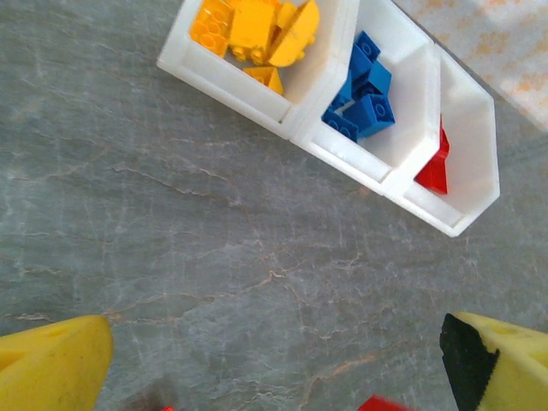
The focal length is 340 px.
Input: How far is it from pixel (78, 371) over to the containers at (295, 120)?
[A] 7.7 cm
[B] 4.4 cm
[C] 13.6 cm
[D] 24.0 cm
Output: D
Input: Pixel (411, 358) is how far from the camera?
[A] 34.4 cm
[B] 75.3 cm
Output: A
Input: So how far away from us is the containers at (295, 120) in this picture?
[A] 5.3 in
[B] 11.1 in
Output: B
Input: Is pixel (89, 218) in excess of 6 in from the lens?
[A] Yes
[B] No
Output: A
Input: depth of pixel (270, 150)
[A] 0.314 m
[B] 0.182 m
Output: A
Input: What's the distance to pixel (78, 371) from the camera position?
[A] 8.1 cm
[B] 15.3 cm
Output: A
